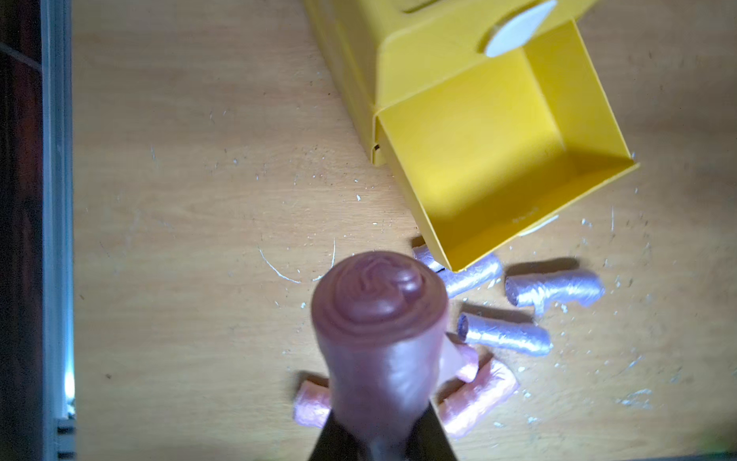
From the lens, the spot at x=185, y=190 is about 34.9 cm away.
Along the camera's viewing axis, the spot at x=381, y=180 is 35.5 cm out.
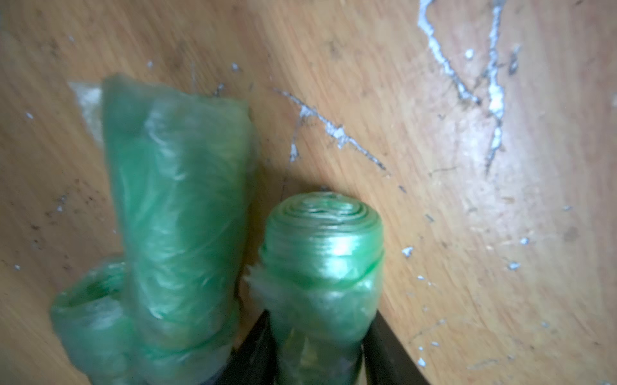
From the lens, the spot at x=164, y=212 is about 6.1 cm away.
Along the camera's viewing axis, the spot at x=479, y=256 is 8.3 cm out.
